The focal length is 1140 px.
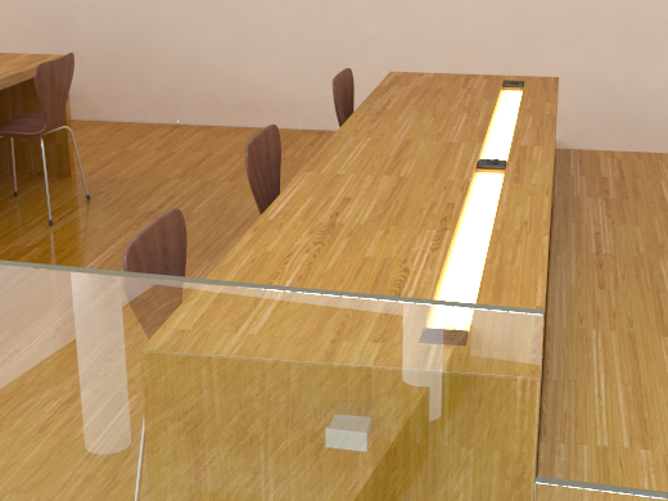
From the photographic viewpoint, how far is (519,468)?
6.56 feet

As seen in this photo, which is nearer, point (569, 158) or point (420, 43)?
point (569, 158)

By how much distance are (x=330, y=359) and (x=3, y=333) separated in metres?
0.65

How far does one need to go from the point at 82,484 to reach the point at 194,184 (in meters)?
3.45

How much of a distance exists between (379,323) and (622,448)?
2.52 feet

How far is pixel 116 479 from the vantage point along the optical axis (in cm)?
224

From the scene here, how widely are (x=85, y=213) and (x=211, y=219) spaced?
577 millimetres

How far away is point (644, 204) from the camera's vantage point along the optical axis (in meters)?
4.21

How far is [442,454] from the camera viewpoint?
2.03 m

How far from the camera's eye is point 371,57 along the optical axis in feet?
21.6

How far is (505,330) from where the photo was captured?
193cm

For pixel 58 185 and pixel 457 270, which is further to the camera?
pixel 58 185

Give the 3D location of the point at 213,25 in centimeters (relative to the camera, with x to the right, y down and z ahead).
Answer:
(-70, -132, 671)

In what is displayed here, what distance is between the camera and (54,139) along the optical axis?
572cm

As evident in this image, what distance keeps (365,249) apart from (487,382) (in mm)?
840

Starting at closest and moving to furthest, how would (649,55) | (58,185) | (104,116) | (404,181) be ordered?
(404,181)
(58,185)
(649,55)
(104,116)

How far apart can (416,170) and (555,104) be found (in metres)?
1.18

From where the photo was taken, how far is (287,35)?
6.64 meters

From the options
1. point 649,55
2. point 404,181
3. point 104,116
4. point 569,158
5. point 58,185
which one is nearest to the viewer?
point 404,181

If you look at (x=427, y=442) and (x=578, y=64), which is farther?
(x=578, y=64)

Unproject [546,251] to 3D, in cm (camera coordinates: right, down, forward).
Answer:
(51, 0, 273)

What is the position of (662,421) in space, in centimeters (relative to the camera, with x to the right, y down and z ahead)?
(74, 39, 255)

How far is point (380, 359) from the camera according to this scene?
2.01m
